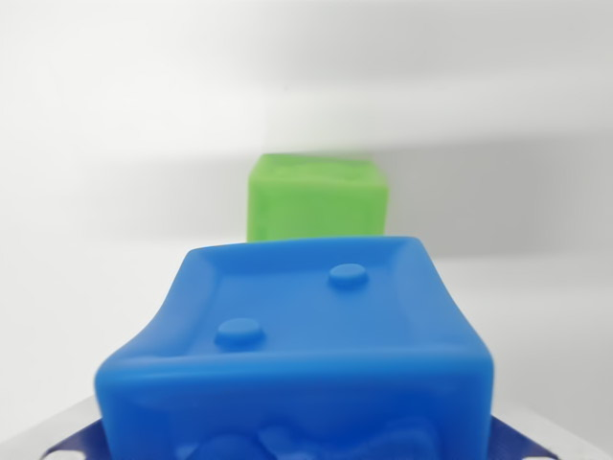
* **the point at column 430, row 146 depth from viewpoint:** 23 centimetres
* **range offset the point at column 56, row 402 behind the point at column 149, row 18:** 6 centimetres
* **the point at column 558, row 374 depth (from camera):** 26 centimetres
